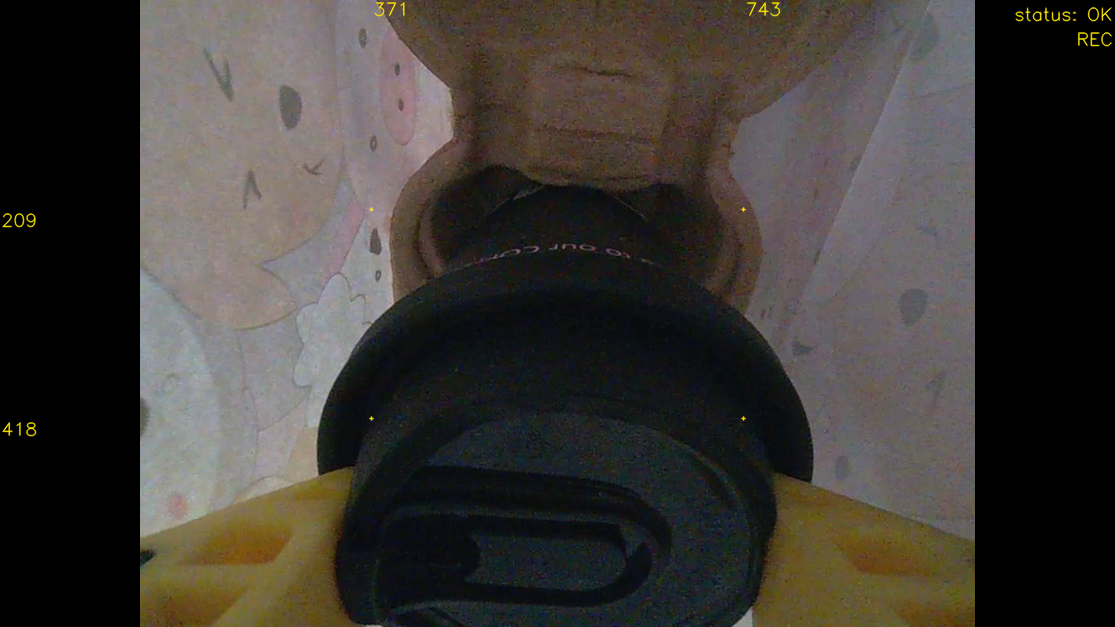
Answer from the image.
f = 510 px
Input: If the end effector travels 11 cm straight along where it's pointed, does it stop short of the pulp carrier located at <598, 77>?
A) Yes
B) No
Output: B
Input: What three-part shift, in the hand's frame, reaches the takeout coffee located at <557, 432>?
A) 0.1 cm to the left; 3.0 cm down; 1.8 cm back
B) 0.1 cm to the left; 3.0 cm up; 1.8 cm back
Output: B
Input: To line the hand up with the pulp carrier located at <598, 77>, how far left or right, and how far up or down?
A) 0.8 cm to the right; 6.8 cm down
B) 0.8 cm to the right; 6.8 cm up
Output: B
